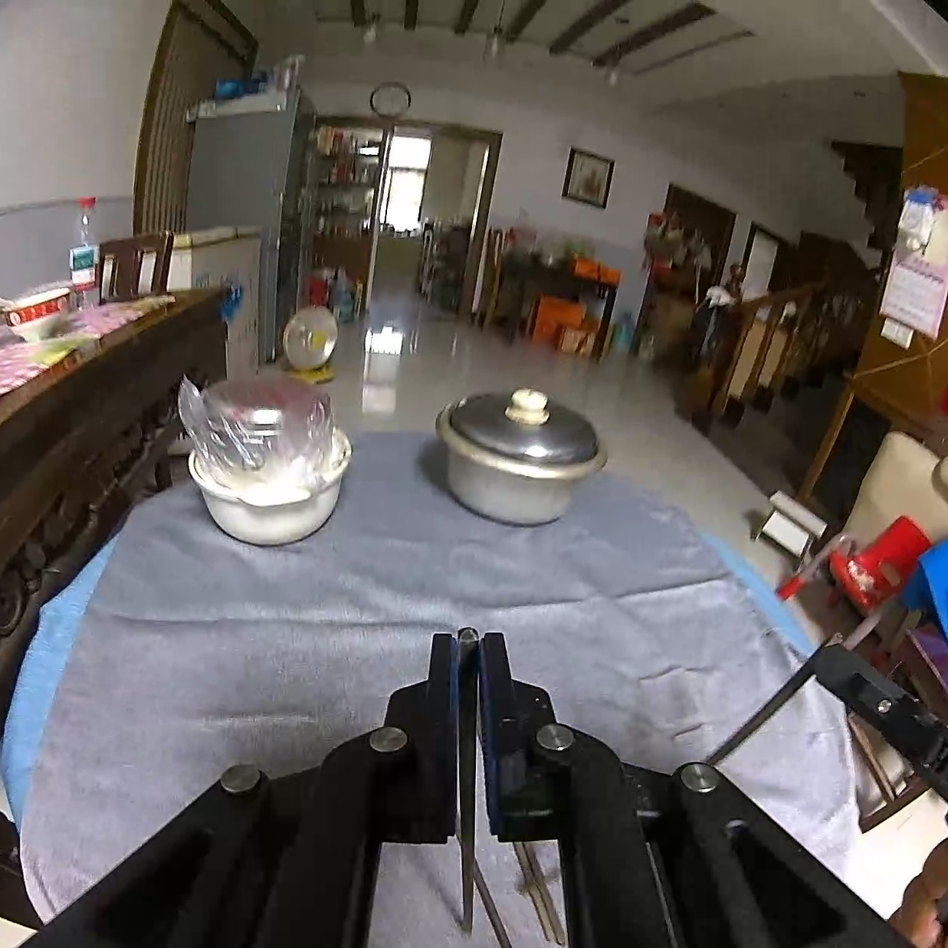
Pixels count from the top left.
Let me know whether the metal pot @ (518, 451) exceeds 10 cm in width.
yes
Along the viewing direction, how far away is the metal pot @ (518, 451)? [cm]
approx. 52.3 cm
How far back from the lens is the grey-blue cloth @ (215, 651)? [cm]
approx. 35.6 cm
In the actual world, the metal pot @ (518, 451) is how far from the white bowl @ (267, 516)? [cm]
approx. 28.1 cm
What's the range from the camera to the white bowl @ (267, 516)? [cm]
approx. 44.3 cm
